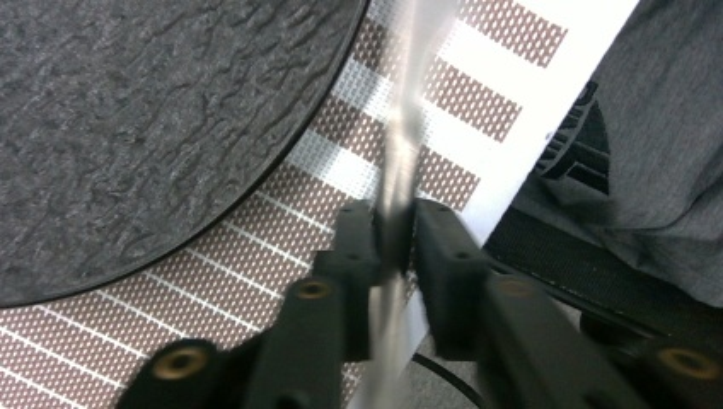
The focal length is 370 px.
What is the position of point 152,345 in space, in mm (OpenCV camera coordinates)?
(-66, 44, 116)

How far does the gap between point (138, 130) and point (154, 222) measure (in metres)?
0.024

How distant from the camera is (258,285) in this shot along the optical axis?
4.47 inches

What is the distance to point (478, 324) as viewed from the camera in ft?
0.238

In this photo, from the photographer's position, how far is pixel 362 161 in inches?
4.10

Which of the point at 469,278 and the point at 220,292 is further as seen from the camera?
the point at 220,292

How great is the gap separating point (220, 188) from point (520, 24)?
0.299 ft

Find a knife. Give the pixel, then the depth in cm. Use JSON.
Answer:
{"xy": [401, 161], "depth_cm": 9.6}

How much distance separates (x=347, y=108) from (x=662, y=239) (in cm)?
18.8

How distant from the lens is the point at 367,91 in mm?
105

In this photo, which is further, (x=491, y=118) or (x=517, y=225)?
(x=517, y=225)

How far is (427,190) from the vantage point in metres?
0.097

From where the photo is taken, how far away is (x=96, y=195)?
0.305 ft

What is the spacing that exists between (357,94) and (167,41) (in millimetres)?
49

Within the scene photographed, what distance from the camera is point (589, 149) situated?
0.554 ft

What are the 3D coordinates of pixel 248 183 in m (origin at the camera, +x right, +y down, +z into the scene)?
(-0.026, -0.005, 0.086)

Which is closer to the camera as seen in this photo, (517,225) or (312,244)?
(312,244)

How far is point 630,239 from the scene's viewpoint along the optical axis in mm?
219
